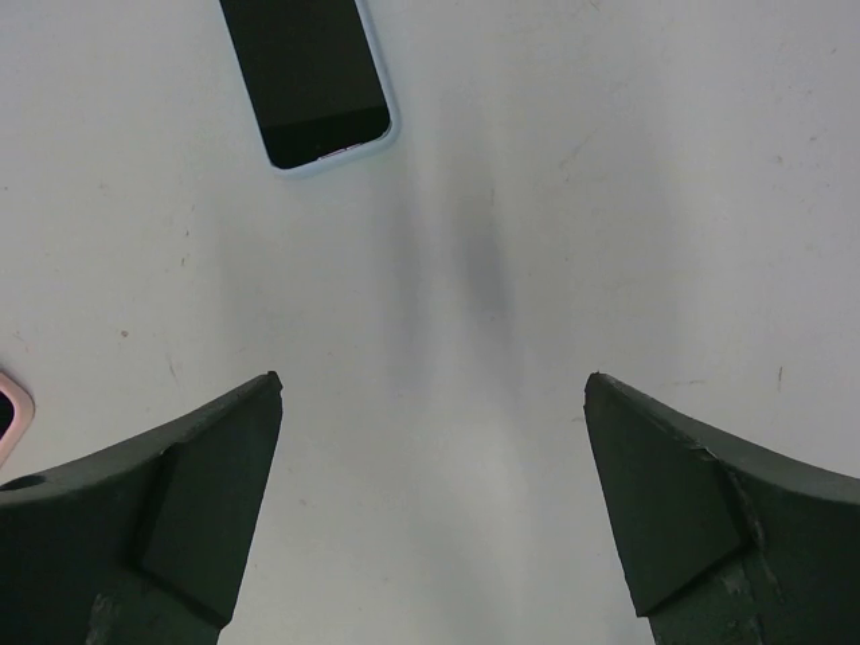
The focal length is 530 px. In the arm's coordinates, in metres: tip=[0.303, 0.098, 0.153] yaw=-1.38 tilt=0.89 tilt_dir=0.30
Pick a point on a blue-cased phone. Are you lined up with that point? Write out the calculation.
Blue-cased phone: pixel (308, 74)
Going straight down, the gripper lands at: (470, 354)
Gap right in the image ≈ -0.082 m
Gap up in the image ≈ 0.148 m
Image right, in the arm's axes = (cos(yaw), sin(yaw)) = (cos(-1.38), sin(-1.38)) = (0.190, -0.982)
Image up, in the arm's axes = (-sin(yaw), cos(yaw)) = (0.982, 0.190)
Move = gap right × image right + gap up × image up = -0.082 × (0.190, -0.982) + 0.148 × (0.982, 0.190) = (0.130, 0.109) m
Goal = tip + move = (0.303, 0.098) + (0.130, 0.109) = (0.433, 0.207) m
Length of the move = √(0.130² + 0.109²) = 0.170 m
Lined up (within 0.02 m)? 0.170 ≥ 0.02, so no
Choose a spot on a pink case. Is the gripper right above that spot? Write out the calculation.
Pink case: pixel (8, 403)
Going straight down, the gripper lands at: (470, 354)
Gap right in the image ≈ -0.276 m
Gap up in the image ≈ -0.030 m
Image right, in the arm's axes = (cos(yaw), sin(yaw)) = (cos(-1.38), sin(-1.38)) = (0.190, -0.982)
Image up, in the arm's axes = (-sin(yaw), cos(yaw)) = (0.982, 0.190)
Move = gap right × image right + gap up × image up = -0.276 × (0.190, -0.982) + (-0.030) × (0.982, 0.190) = (-0.082, 0.265) m
Goal = tip + move = (0.303, 0.098) + (-0.082, 0.265) = (0.221, 0.363) m
Length of the move = √((-0.082)² + 0.265²) = 0.277 m
Lined up (within 0.02 m)? 0.277 ≥ 0.02, so no
